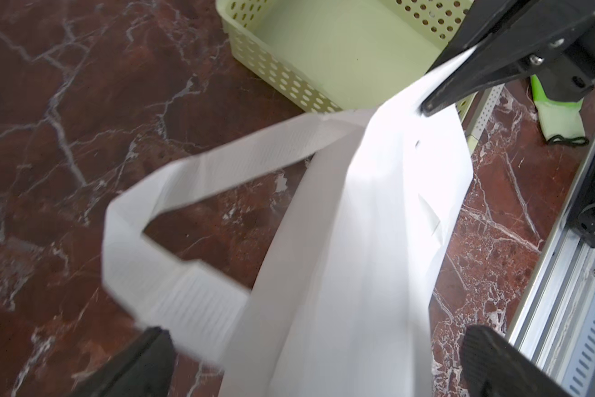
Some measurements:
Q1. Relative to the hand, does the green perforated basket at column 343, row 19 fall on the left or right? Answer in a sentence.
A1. Horizontally, the green perforated basket is offset from the gripper to the right.

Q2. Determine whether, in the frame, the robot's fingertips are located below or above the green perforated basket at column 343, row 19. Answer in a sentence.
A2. In the frame, the robot's fingertips are below the green perforated basket at column 343, row 19.

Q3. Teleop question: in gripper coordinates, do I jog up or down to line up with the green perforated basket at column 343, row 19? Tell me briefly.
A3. It's up in the gripper's frame.

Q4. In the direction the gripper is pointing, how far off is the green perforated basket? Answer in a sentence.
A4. The gripper's remaining advance to be level with the green perforated basket is 391 millimetres.

